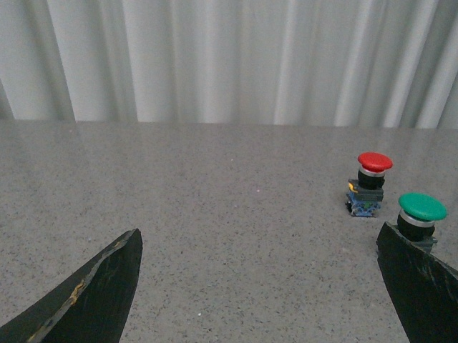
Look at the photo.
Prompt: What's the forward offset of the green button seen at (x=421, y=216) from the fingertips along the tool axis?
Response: 12.1 centimeters.

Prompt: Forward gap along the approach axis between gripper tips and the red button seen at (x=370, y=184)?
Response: 21.3 centimeters.

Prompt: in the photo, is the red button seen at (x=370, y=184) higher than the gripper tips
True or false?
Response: True.

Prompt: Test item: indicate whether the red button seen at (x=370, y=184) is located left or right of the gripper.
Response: Right.

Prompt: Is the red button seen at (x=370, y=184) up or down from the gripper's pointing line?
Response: Down.

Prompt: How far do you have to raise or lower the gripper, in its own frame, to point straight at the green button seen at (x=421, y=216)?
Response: 8.7 centimeters down.

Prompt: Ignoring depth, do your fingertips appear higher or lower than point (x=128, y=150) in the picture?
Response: Lower.

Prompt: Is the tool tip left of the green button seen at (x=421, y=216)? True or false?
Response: True.

